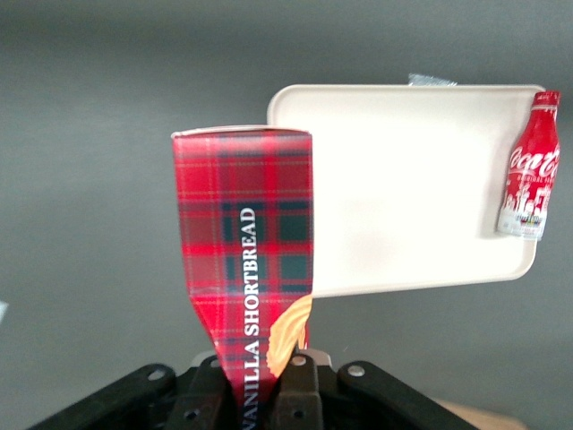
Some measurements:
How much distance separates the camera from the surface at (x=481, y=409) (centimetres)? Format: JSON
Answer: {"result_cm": 55.5}
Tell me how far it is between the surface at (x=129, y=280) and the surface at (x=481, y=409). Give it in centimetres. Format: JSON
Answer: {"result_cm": 57.1}
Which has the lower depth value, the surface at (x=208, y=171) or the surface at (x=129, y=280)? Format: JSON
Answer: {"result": "surface at (x=208, y=171)"}
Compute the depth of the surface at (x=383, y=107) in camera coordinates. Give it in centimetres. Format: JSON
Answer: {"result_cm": 43.4}
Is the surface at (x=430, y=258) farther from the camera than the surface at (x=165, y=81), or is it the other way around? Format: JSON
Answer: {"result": "surface at (x=430, y=258)"}
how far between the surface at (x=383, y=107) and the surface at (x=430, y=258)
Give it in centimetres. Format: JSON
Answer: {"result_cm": 21.8}
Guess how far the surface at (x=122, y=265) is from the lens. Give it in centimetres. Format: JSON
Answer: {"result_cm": 42.6}
